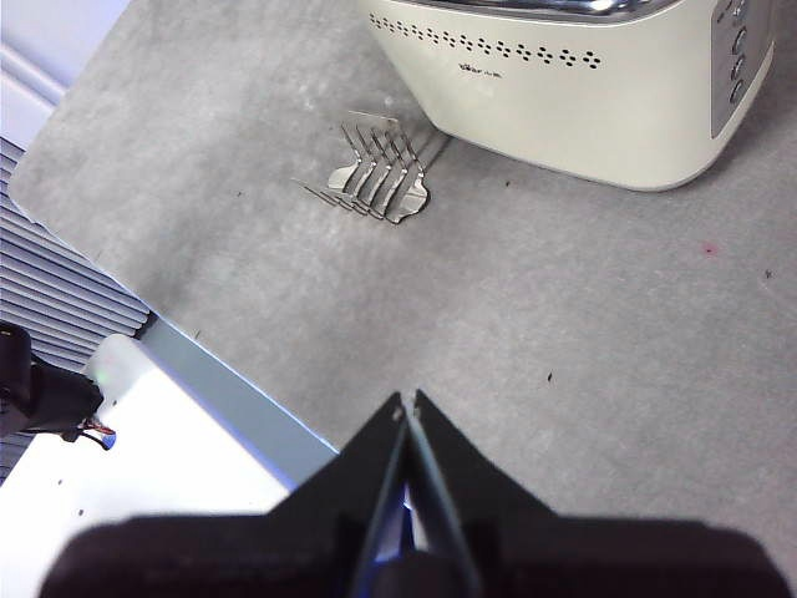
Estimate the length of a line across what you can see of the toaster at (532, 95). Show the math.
True size ~ 24.0 cm
Endpoints: (412, 95), (756, 95)
Size in the image = 756 - 412 = 344 px
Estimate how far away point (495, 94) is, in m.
0.37
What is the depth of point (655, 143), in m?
0.34
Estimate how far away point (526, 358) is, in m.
0.40
